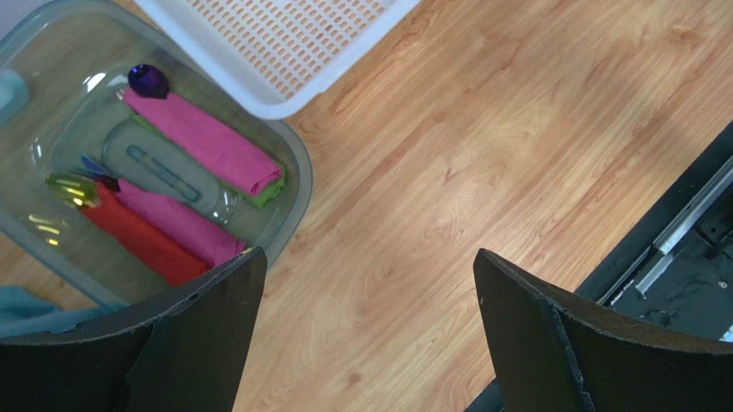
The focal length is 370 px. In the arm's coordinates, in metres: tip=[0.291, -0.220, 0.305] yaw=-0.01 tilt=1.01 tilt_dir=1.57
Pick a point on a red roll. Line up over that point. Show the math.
Red roll: pixel (138, 240)
Spot straight below the gripper: (373, 257)
Gap right in the picture ≈ -0.259 m
Gap up in the picture ≈ 0.015 m
Picture right, in the arm's axes = (cos(yaw), sin(yaw)) = (cos(-0.01), sin(-0.01)) = (1.000, -0.010)
Picture up, in the arm's axes = (-sin(yaw), cos(yaw)) = (0.010, 1.000)
Move = gap right × picture right + gap up × picture up = -0.259 × (1.000, -0.010) + 0.015 × (0.010, 1.000) = (-0.259, 0.018) m
Goal = tip + move = (0.291, -0.220) + (-0.259, 0.018) = (0.032, -0.202) m
Length of the move = √((-0.259)² + 0.018²) = 0.260 m
Lined up to begin with (within 0.02 m)? 0.260 ≥ 0.02, so no
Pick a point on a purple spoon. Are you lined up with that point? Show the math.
Purple spoon: pixel (148, 79)
Spot straight below the gripper: (373, 257)
Gap right in the picture ≈ -0.265 m
Gap up in the picture ≈ 0.201 m
Picture right, in the arm's axes = (cos(yaw), sin(yaw)) = (cos(-0.01), sin(-0.01)) = (1.000, -0.010)
Picture up, in the arm's axes = (-sin(yaw), cos(yaw)) = (0.010, 1.000)
Move = gap right × picture right + gap up × picture up = -0.265 × (1.000, -0.010) + 0.201 × (0.010, 1.000) = (-0.263, 0.204) m
Goal = tip + move = (0.291, -0.220) + (-0.263, 0.204) = (0.028, -0.016) m
Length of the move = √((-0.263)² + 0.204²) = 0.333 m
Lined up (within 0.02 m)? 0.333 ≥ 0.02, so no
